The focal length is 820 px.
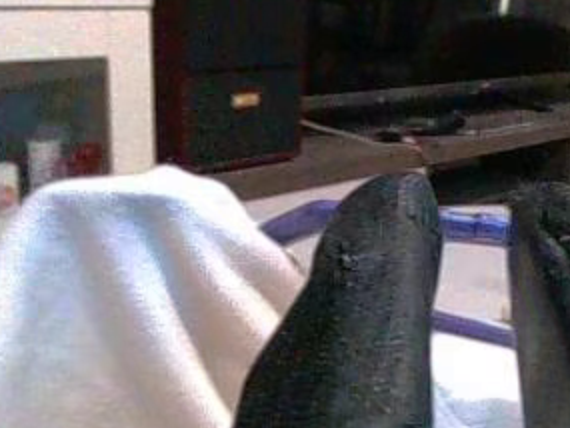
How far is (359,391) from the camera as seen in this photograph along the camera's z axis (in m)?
0.063

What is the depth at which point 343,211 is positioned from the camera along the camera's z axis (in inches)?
3.45

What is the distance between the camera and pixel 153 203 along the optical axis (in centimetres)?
14.7

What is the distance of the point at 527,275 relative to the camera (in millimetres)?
80

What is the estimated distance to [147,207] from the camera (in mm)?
147

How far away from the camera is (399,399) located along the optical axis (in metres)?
0.062

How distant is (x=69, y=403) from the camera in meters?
0.149

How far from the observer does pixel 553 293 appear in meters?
0.072
